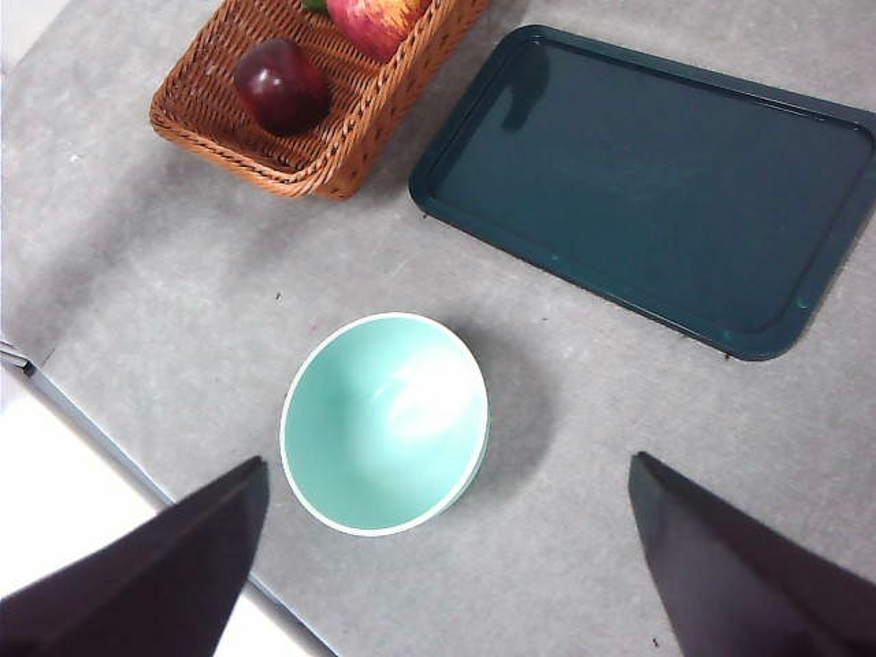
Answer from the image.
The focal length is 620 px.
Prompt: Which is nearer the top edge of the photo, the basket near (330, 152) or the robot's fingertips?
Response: The basket near (330, 152).

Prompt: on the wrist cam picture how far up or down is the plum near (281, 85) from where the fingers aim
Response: Up: 7.3cm.

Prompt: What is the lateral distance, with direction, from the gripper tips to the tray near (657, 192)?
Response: Right: 12.8cm.

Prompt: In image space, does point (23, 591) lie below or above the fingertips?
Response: Below.

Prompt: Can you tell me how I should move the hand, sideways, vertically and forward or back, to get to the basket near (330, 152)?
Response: Left: 7.7cm, then up: 3.3cm, then forward: 31.0cm.

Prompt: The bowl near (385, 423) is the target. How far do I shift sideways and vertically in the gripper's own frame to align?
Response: Left: 4.0cm, then down: 12.5cm.

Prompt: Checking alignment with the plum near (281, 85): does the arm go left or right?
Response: Left.

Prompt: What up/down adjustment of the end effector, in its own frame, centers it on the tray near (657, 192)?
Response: Up: 1.2cm.

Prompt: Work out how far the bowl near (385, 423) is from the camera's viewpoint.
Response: 38.7cm.

